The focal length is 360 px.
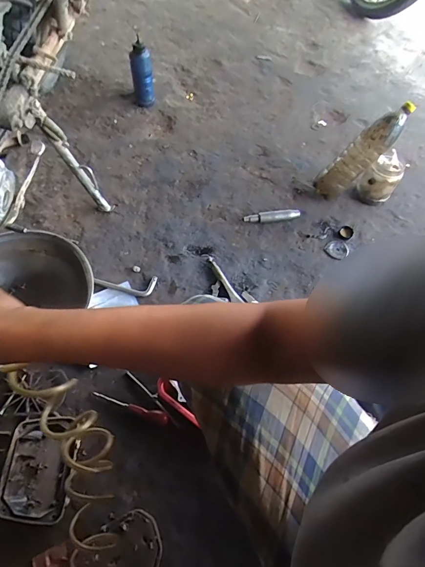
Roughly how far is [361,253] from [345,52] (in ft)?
3.695

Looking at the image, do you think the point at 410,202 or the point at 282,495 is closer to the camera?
the point at 282,495

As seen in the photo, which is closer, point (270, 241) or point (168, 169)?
point (270, 241)

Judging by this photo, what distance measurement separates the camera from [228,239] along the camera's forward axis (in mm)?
1064

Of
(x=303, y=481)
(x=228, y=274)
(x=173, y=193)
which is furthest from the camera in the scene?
(x=173, y=193)

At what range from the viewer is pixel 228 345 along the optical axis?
377 millimetres

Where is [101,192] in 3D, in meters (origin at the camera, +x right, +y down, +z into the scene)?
(-0.332, -0.272, 1.080)

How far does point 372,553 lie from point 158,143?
4.101 ft

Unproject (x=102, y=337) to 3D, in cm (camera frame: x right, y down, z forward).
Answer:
(-11.0, 5.4, 36.2)

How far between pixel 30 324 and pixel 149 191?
2.785 feet

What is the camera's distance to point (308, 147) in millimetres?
1272

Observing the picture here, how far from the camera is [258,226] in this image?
3.518ft

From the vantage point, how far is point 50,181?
1.158 meters

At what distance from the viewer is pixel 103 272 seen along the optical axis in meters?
0.987

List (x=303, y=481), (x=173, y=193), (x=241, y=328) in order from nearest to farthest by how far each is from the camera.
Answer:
1. (x=241, y=328)
2. (x=303, y=481)
3. (x=173, y=193)

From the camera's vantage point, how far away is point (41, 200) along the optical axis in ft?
3.634

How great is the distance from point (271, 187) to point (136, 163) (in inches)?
17.92

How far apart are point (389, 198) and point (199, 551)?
41.70 inches

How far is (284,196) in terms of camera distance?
3.728 ft

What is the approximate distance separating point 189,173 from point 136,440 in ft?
2.675

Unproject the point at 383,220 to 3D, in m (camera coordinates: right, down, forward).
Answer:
(0.523, -0.192, 1.101)

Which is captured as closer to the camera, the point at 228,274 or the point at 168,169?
the point at 228,274

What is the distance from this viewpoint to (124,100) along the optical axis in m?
1.373
